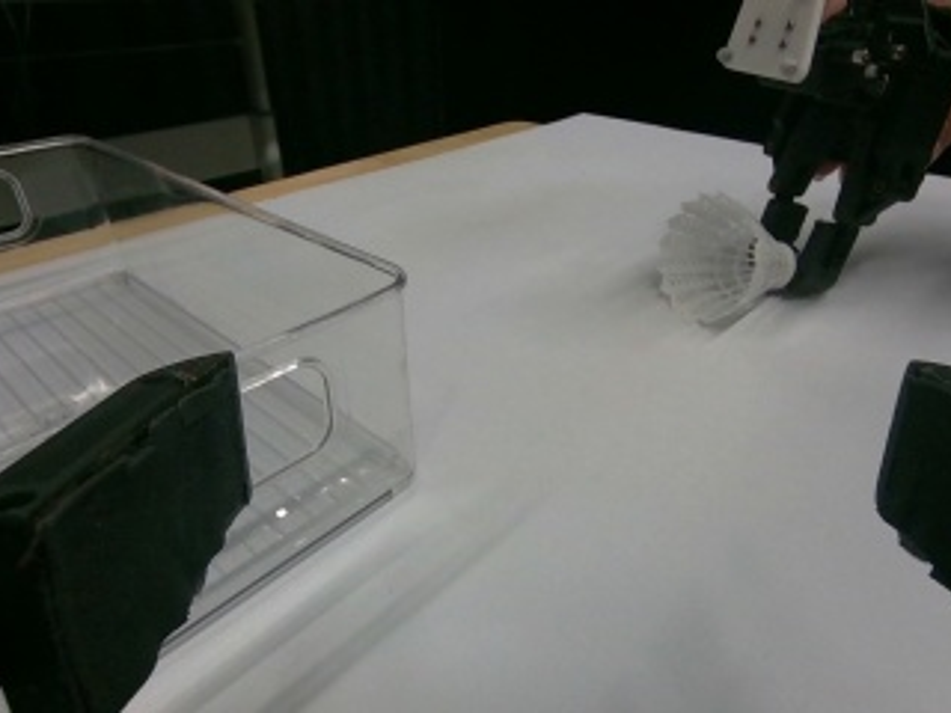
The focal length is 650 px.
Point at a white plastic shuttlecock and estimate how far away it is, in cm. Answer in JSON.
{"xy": [726, 262], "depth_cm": 33.6}
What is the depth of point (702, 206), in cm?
33.5
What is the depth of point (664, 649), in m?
0.174
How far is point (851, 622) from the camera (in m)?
0.181
